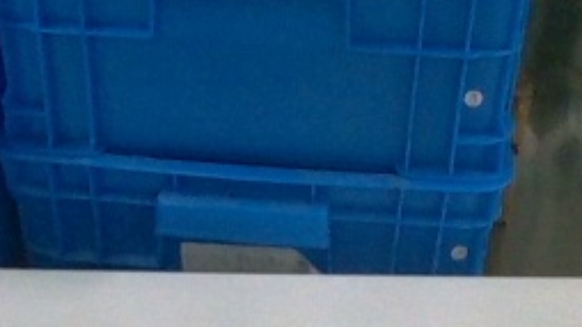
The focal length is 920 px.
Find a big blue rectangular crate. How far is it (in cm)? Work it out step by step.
Position in the image: (101, 209)
Edges: (18, 206), (497, 215)
Size in the image = √((497 - 18)² + (215 - 206)²) = 479 px
True size ≈ 29.7 cm
Distance = focal length · true size / size in the image = 920 · 29.7 / 479 = 57.0 cm
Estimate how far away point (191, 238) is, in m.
0.570
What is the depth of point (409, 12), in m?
0.500
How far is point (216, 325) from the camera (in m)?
0.496
